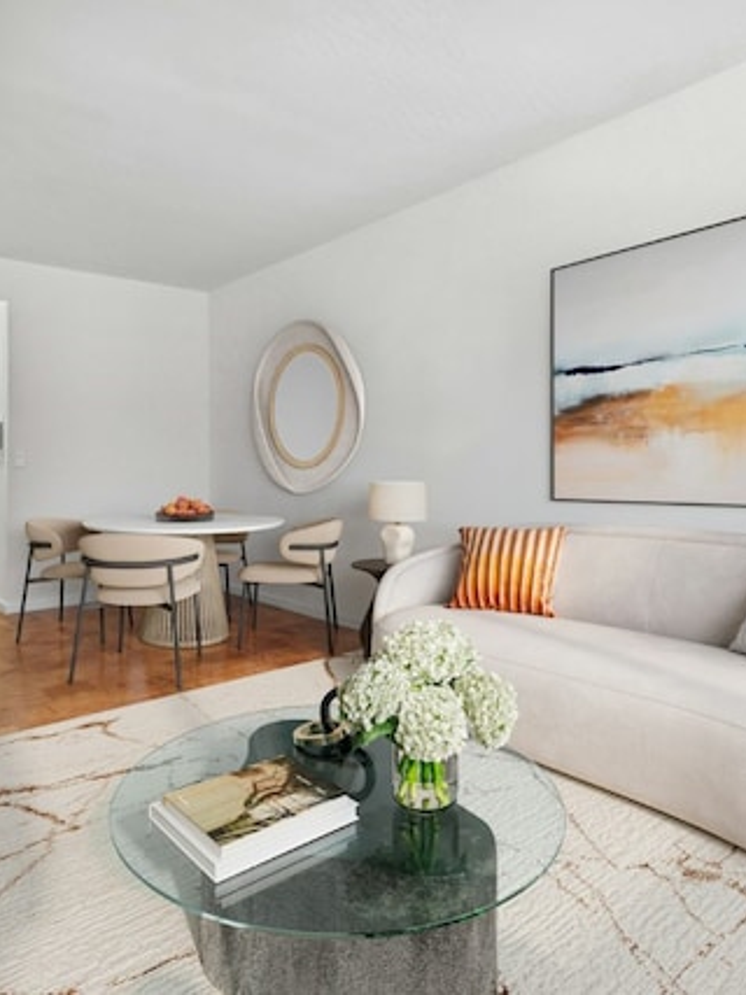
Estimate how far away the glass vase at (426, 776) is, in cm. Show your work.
Edges: (393, 780), (458, 780)
Actual size ~ 13.2 cm
Size in the image = 458 - 393 = 65 px
Focal length ~ 700 px
Distance = focal length * actual size / size in the image = 700 * 13.2 / 65 = 142.2 cm
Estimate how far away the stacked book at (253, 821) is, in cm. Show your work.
Edges: (190, 861), (345, 792)
Actual size ~ 31.8 cm
Size in the image = sqrt((345 - 190)**2 + (861 - 792)**2) = 170 px
Distance = focal length * actual size / size in the image = 700 * 31.8 / 170 = 130.9 cm
